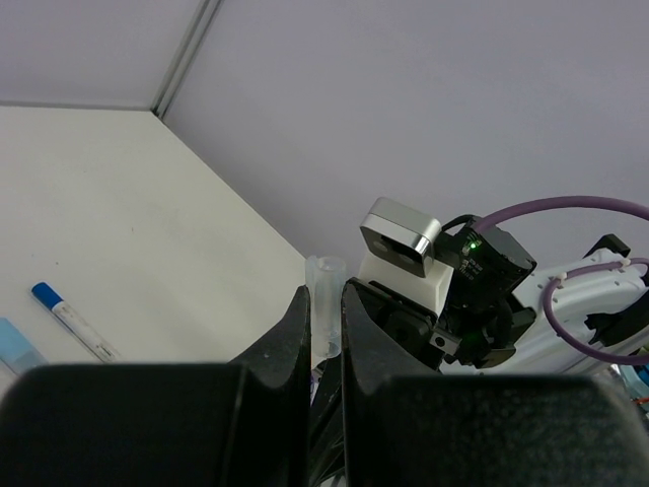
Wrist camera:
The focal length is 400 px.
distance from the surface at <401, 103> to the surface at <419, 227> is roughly 581 mm
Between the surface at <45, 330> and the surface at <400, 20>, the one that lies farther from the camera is the surface at <400, 20>.
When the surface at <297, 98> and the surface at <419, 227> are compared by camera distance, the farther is the surface at <297, 98>.
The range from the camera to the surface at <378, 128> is 765 mm.
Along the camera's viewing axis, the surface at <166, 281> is 550 mm out.
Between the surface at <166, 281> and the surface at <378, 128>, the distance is 474 mm.
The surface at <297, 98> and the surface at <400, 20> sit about 240 mm from each other.
